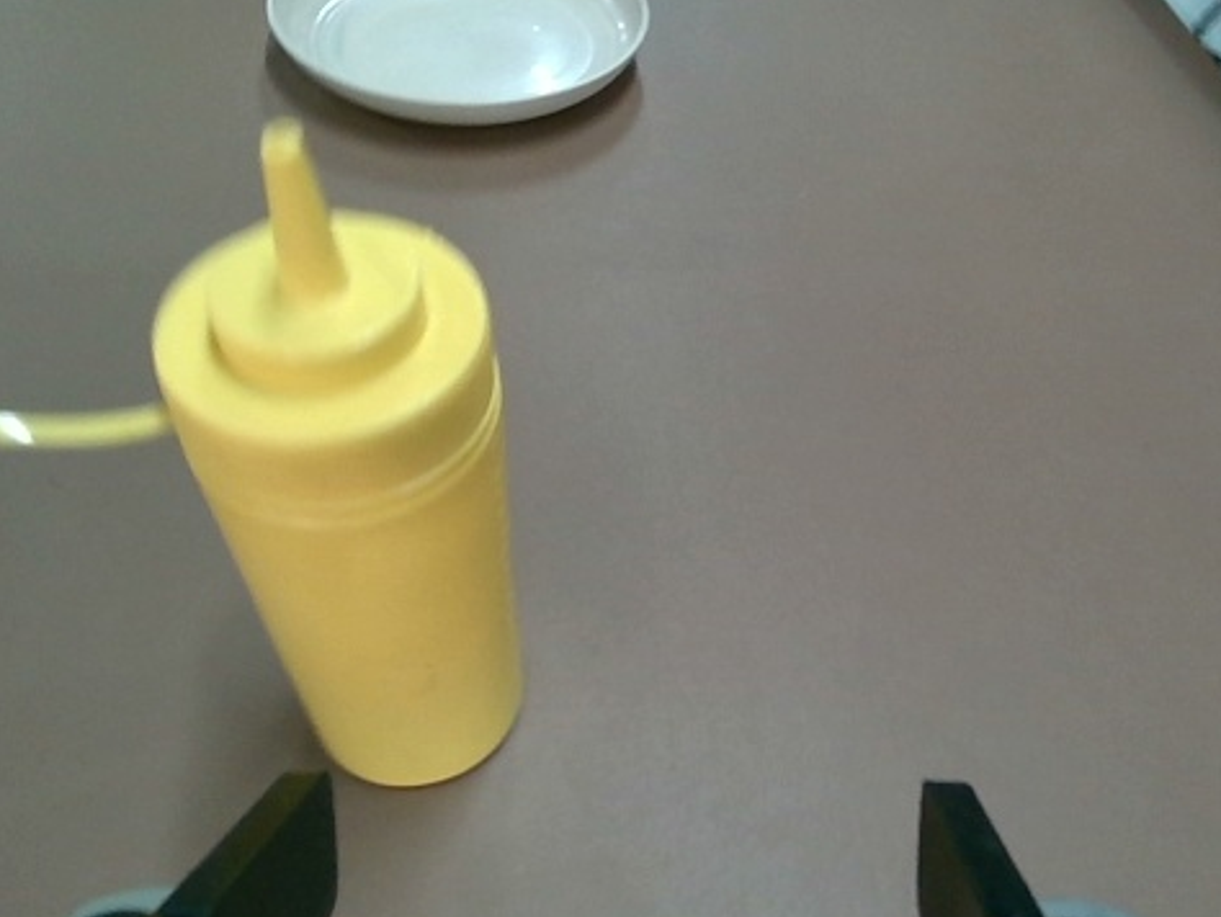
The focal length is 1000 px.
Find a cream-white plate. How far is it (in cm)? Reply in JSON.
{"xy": [464, 21], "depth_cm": 55.2}
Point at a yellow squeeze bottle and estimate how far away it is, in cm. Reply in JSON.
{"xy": [320, 343], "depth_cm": 16.8}
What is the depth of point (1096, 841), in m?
0.304
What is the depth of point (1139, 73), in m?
0.616
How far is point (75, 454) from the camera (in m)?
0.352
